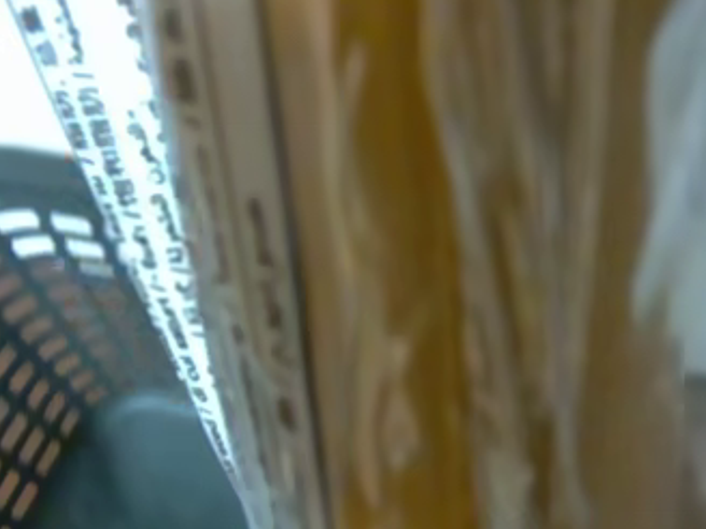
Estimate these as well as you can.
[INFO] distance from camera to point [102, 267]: 50 cm
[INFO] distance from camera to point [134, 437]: 61 cm
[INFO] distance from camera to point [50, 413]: 58 cm
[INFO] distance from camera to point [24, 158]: 47 cm
